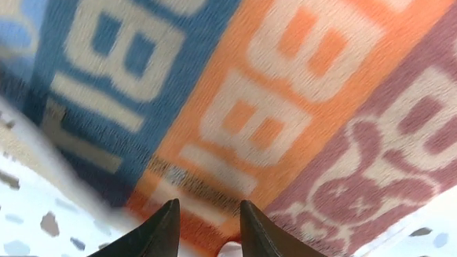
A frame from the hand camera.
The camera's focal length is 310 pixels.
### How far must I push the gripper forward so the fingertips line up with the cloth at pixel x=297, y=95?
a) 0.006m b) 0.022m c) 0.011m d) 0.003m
b) 0.022m

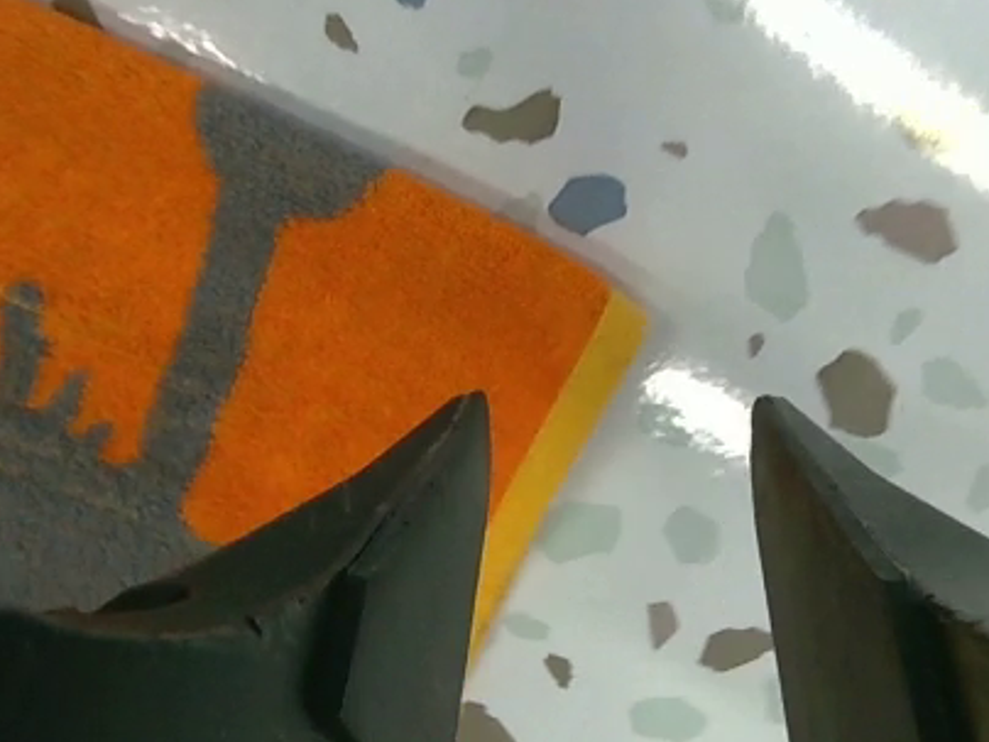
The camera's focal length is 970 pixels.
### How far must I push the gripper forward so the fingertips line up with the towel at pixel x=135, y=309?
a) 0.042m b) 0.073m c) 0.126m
a) 0.042m

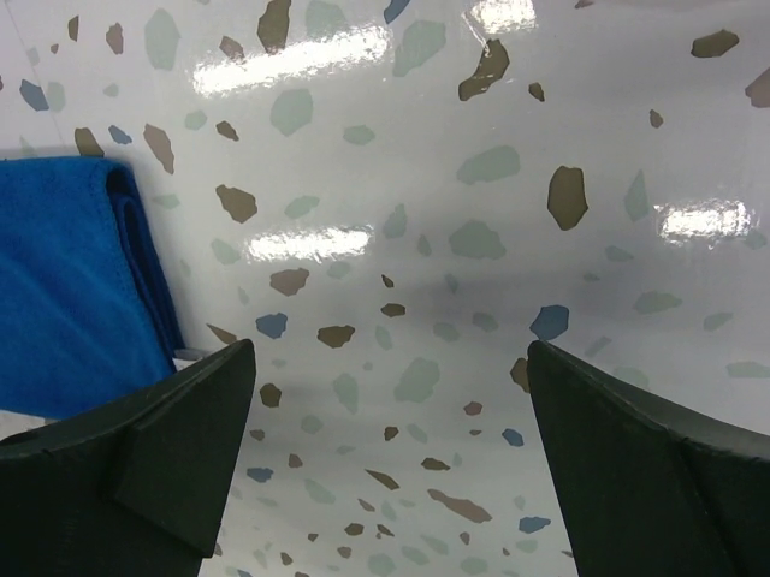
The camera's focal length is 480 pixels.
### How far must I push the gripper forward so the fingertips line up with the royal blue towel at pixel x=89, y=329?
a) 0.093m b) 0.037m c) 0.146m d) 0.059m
d) 0.059m

